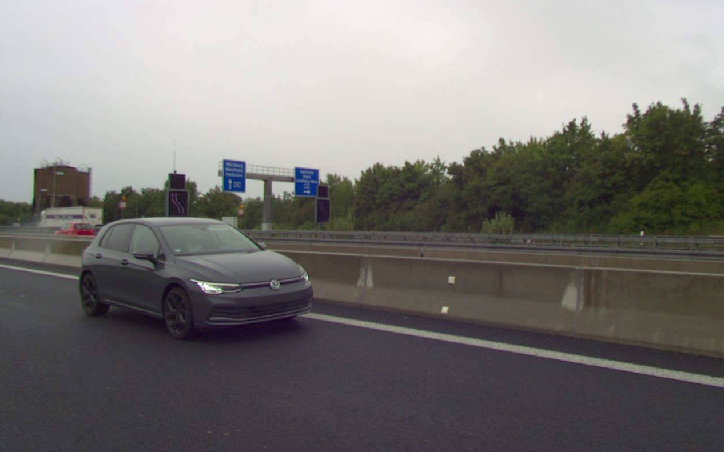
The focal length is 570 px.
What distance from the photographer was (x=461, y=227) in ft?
217

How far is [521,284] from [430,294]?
4.58ft

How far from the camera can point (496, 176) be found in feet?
198

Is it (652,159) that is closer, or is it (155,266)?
(155,266)

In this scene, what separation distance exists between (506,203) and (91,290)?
5372 cm

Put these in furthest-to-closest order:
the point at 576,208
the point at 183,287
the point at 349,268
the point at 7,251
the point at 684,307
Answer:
1. the point at 576,208
2. the point at 7,251
3. the point at 349,268
4. the point at 183,287
5. the point at 684,307

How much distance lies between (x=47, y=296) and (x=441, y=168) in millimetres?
68557

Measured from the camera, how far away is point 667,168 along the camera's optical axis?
50462 mm

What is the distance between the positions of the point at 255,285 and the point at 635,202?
47.3 metres

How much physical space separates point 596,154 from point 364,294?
167 feet

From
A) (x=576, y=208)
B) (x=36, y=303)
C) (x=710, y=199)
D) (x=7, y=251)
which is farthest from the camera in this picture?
(x=576, y=208)

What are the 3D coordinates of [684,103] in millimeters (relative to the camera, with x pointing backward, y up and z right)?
(-49565, 10627, 28781)

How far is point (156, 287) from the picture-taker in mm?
7394

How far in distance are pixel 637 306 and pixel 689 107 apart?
51.9 m

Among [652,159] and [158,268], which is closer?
[158,268]

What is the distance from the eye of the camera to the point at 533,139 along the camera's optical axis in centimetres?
6507

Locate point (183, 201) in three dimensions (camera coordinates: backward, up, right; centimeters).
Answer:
(-4657, 193, -1432)

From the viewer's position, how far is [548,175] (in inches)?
2383

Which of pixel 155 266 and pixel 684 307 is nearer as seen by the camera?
pixel 684 307

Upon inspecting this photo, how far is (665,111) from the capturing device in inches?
1970

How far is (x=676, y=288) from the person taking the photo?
19.9ft

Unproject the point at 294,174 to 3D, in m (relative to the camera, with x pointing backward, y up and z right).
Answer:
(-69.90, 6.18, -8.19)

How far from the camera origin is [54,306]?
997 centimetres
